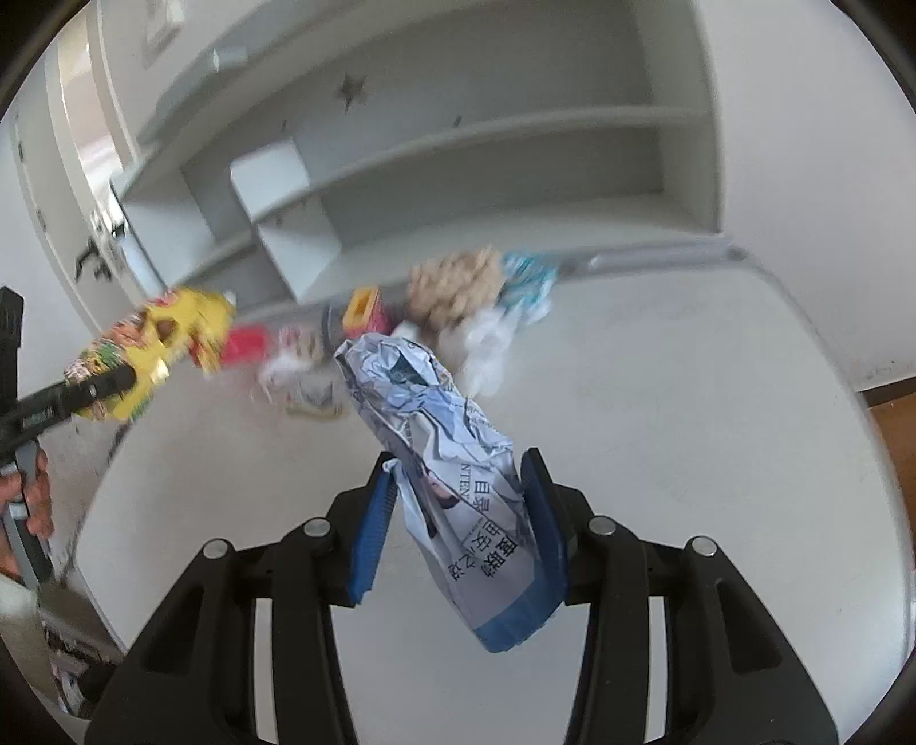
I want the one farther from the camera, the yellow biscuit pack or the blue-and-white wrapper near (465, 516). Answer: The farther one is the yellow biscuit pack.
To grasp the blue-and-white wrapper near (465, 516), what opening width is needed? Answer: About 0.037 m, judging by the image.
